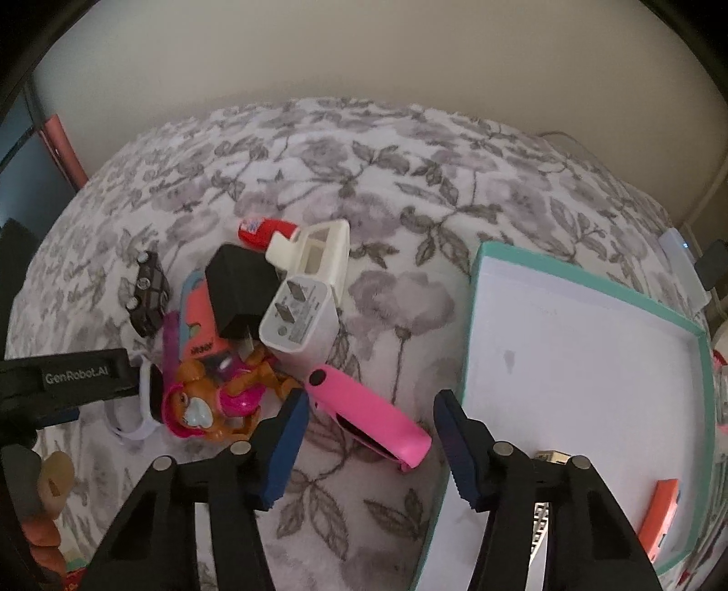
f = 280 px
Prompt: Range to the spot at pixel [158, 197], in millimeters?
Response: 233 mm or so.

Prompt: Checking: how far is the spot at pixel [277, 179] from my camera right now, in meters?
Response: 0.237 m from the camera.

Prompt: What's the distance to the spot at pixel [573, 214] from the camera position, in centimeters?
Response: Estimated at 21.8 cm.

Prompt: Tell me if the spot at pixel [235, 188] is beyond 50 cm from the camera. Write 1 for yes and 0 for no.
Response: 0

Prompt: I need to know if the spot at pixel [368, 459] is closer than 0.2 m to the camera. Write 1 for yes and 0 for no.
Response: 1

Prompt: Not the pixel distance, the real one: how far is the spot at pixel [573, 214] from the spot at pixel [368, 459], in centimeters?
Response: That's roughly 29.2 cm.

